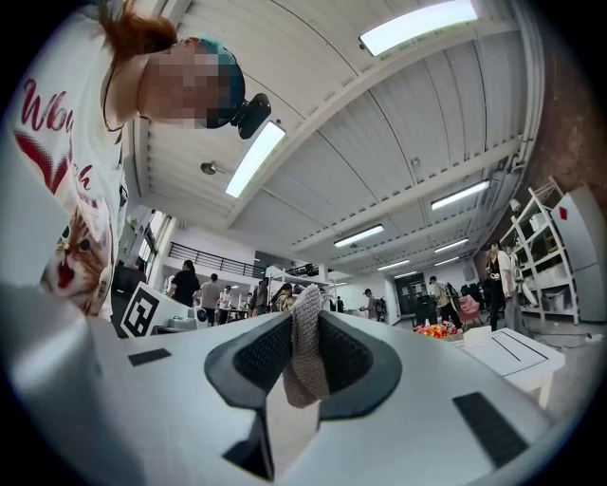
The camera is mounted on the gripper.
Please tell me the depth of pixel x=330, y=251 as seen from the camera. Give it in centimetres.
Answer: 477.0 cm
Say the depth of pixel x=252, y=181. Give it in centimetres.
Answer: 202.4 cm
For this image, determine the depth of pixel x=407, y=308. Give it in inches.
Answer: 205.3 in
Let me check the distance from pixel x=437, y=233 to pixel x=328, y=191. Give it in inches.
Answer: 162.0 in
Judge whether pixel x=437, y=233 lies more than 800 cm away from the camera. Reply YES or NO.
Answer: NO
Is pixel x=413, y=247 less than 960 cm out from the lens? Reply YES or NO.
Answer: YES
